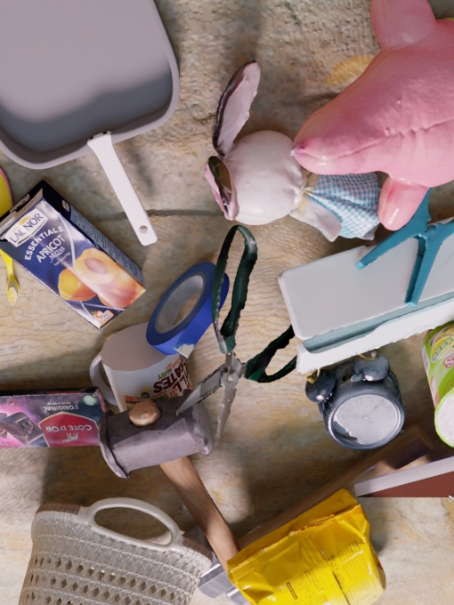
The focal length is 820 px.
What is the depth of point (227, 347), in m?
0.72
